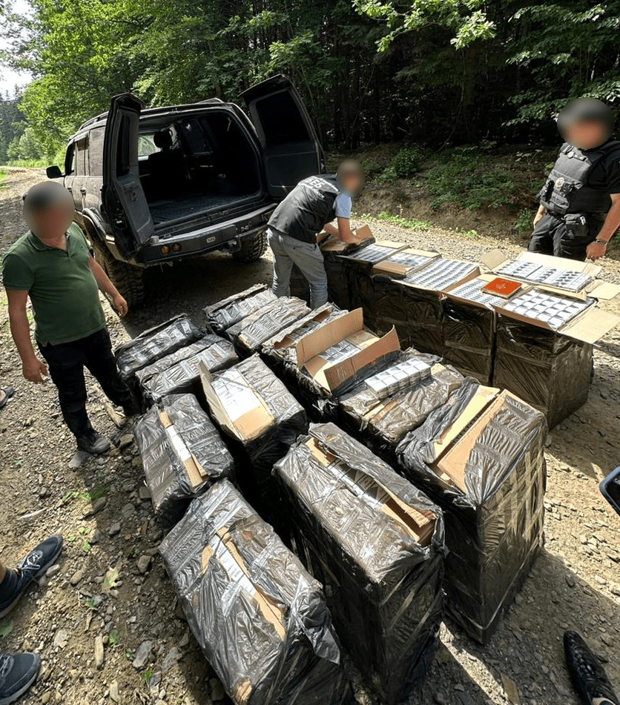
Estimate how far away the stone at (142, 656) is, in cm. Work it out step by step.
Edges: (148, 640), (137, 669)
Physical size ≈ 13.7 cm
Size in the image = √((148 − 137)² + (669 − 640)²) = 31 px
Focal length ≈ 410 px
Depth = focal length × physical size ÷ size in the image = 410 × 13.7 ÷ 31 = 181.2 cm
